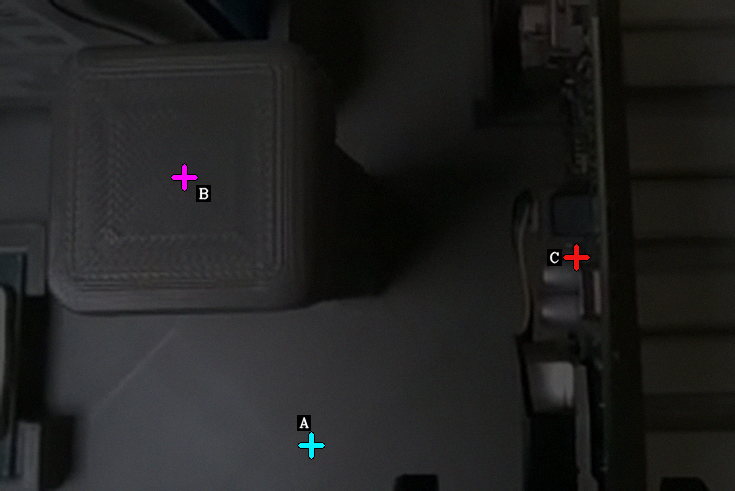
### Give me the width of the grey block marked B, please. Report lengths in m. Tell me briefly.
Approximately 0.030 m.

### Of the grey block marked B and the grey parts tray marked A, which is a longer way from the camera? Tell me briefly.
The grey parts tray is further away.

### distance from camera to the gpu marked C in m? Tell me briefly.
The depth is 0.161 m.

